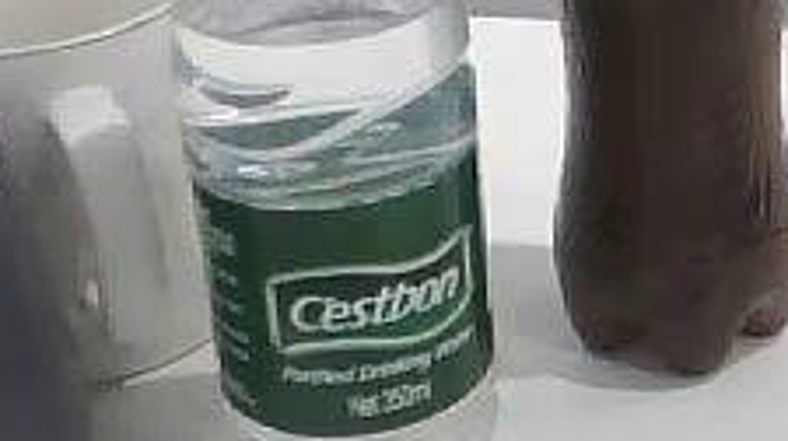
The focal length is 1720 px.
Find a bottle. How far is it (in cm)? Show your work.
Location: (323, 40)
Opposite edges: (203, 235), (478, 201)
Apparent span = sqrt((478 - 203)^2 + (235 - 201)^2) = 277 px
Real span: about 5.5 cm
Depth = focal length * real span / apparent span = 1720 * 5.5 / 277 = 34.2 cm
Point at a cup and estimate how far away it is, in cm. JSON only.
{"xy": [89, 92], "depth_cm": 38.8}
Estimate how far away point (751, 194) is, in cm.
41.0
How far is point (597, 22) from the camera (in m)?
0.387
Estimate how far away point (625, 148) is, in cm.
39.9
